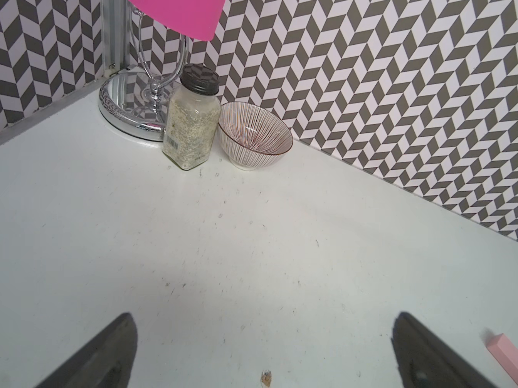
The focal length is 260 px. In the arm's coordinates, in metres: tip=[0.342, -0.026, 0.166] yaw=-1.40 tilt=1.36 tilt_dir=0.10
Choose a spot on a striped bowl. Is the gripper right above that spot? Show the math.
Striped bowl: at (255, 136)
Going straight down, the gripper lands: below the picture
Gap right in the picture ≈ 0.041 m
Gap up in the picture ≈ 0.320 m
Picture right, in the arm's axes = (cos(yaw), sin(yaw)) = (cos(-1.40), sin(-1.40)) = (0.170, -0.985)
Picture up, in the arm's axes = (-sin(yaw), cos(yaw)) = (0.985, 0.170)
Move = gap right × picture right + gap up × picture up = 0.041 × (0.170, -0.985) + 0.320 × (0.985, 0.170) = (0.322, 0.014) m
Target = tip + move = (0.342, -0.026) + (0.322, 0.014) = (0.664, -0.012) m
Distance to move = √(0.322² + 0.014²) = 0.322 m
Lined up (within 0.02 m)? 0.322 ≥ 0.02, so no
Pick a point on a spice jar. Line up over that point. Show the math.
Spice jar: at (190, 117)
Going straight down, the gripper lands: below the picture
Gap right in the picture ≈ -0.056 m
Gap up in the picture ≈ 0.228 m
Picture right, in the arm's axes = (cos(yaw), sin(yaw)) = (cos(-1.40), sin(-1.40)) = (0.170, -0.985)
Picture up, in the arm's axes = (-sin(yaw), cos(yaw)) = (0.985, 0.170)
Move = gap right × picture right + gap up × picture up = -0.056 × (0.170, -0.985) + 0.228 × (0.985, 0.170) = (0.215, 0.094) m
Target = tip + move = (0.342, -0.026) + (0.215, 0.094) = (0.557, 0.068) m
Distance to move = √(0.215² + 0.094²) = 0.235 m
Lined up already (within 0.02 m)? 0.235 ≥ 0.02, so no
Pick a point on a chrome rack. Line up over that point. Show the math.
Chrome rack: at (121, 102)
Going straight down, the gripper lands: below the picture
Gap right in the picture ≈ -0.161 m
Gap up in the picture ≈ 0.311 m
Picture right, in the arm's axes = (cos(yaw), sin(yaw)) = (cos(-1.40), sin(-1.40)) = (0.170, -0.985)
Picture up, in the arm's axes = (-sin(yaw), cos(yaw)) = (0.985, 0.170)
Move = gap right × picture right + gap up × picture up = -0.161 × (0.170, -0.985) + 0.311 × (0.985, 0.170) = (0.279, 0.211) m
Target = tip + move = (0.342, -0.026) + (0.279, 0.211) = (0.621, 0.185) m
Distance to move = √(0.279² + 0.211²) = 0.350 m
Lined up already (within 0.02 m)? 0.350 ≥ 0.02, so no
